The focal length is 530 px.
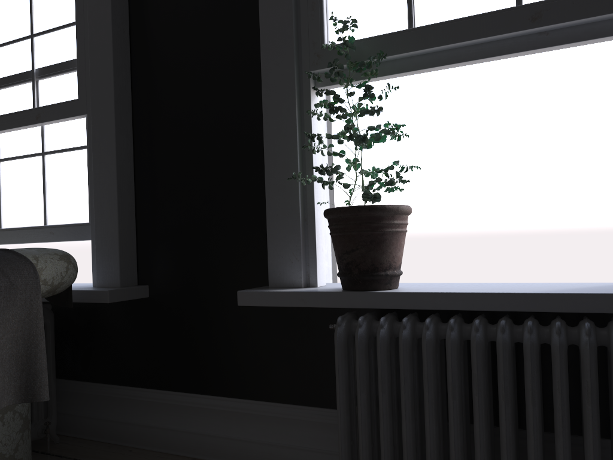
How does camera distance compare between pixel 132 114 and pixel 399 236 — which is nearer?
pixel 399 236

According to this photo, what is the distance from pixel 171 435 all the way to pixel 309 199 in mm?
1521

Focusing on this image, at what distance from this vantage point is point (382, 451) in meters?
2.01

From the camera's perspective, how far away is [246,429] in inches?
106

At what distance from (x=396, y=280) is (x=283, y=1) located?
54.4 inches

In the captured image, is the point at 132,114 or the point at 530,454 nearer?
the point at 530,454

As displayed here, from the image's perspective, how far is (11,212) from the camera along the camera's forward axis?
3450 mm

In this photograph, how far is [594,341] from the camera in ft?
5.63

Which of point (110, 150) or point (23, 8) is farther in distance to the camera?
point (23, 8)

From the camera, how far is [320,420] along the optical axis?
2519 millimetres

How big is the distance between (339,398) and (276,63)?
1519 mm

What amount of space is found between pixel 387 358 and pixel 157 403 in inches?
60.6

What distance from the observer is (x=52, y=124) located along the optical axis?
3.28m

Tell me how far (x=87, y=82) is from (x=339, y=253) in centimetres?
189

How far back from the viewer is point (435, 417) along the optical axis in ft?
6.34

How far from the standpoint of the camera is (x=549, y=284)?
2168 millimetres

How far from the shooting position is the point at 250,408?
8.82 ft

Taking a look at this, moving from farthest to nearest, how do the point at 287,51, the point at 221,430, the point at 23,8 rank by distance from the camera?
the point at 23,8 > the point at 221,430 > the point at 287,51

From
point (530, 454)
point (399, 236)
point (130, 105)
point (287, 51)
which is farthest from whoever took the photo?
point (130, 105)

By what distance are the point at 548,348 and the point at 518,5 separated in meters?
1.35

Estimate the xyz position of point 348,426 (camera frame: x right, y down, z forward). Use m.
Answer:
(0.16, 0.73, 2.09)

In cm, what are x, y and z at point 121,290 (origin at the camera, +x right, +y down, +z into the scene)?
(-98, 27, 281)

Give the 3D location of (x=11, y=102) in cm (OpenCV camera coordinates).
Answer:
(-186, -88, 336)
